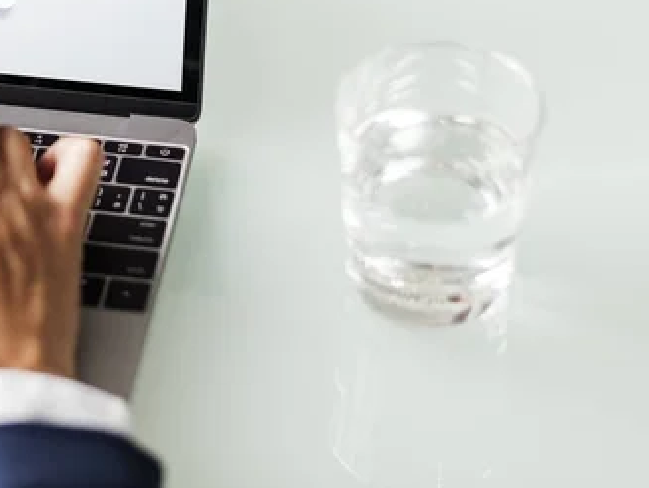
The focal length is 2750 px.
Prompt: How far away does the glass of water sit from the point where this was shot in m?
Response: 1.23

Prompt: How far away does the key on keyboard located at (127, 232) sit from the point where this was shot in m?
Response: 1.20

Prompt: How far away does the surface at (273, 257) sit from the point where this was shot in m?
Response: 1.21

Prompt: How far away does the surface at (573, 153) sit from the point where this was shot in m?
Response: 1.25

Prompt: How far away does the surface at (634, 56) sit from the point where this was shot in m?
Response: 1.29

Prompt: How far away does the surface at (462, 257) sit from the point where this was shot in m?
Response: 1.17

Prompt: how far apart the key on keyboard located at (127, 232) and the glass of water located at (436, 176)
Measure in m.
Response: 0.14

